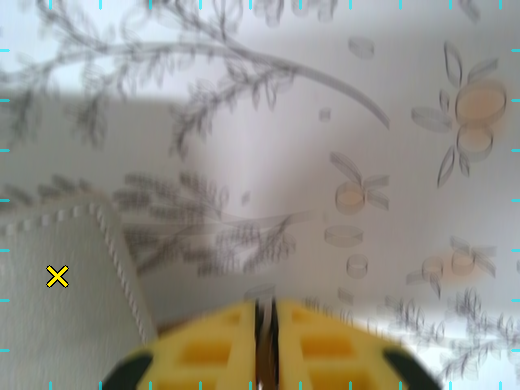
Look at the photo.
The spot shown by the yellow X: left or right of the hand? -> left
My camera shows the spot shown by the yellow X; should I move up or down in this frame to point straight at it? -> up
